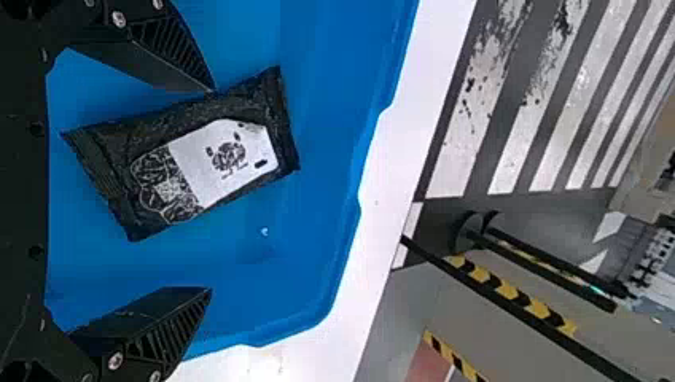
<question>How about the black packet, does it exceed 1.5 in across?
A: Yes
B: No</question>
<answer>A</answer>
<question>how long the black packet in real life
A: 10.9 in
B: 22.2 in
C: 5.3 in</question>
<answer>C</answer>
